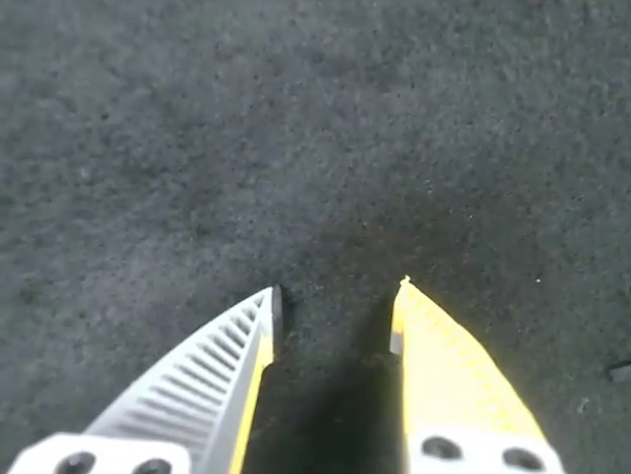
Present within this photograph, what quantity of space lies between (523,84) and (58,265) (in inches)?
5.17

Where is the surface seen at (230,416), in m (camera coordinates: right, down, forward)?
(-0.016, 0.033, 0.084)

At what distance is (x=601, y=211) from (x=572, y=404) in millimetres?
60

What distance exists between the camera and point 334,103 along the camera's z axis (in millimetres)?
120

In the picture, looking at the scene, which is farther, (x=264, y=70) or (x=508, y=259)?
(x=508, y=259)

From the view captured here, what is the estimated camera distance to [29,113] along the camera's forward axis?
104 mm

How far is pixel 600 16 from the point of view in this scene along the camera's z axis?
13.5 cm

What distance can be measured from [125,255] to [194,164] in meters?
0.028

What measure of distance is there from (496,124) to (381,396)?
82 mm

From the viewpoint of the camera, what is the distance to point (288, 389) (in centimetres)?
12.5

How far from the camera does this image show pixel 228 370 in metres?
0.093

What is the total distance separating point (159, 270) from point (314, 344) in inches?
1.78

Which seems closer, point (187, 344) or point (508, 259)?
point (187, 344)

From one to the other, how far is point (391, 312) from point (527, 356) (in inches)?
1.82

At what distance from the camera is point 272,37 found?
115mm

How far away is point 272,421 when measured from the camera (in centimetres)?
12.5

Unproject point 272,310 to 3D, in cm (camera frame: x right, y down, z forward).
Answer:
(-1.0, 1.8, 11.2)

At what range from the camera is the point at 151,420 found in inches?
3.14

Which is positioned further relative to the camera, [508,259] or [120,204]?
[508,259]

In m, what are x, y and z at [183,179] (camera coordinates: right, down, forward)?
(-0.033, -0.014, 0.113)

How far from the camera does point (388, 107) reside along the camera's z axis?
12.3 cm
